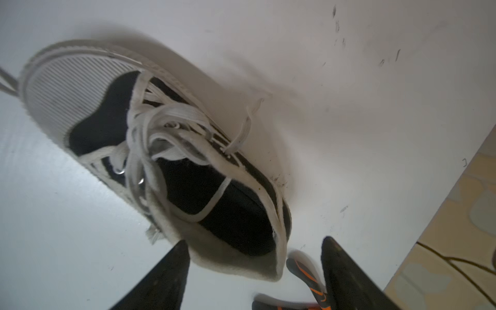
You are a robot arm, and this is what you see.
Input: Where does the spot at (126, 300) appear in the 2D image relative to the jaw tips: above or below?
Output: below
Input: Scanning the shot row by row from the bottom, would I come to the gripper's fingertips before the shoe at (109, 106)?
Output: yes
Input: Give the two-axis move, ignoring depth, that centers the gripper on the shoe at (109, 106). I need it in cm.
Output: left 10.7 centimeters, up 5.9 centimeters
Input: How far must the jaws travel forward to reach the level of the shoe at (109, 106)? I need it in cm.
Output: 6.6 centimeters
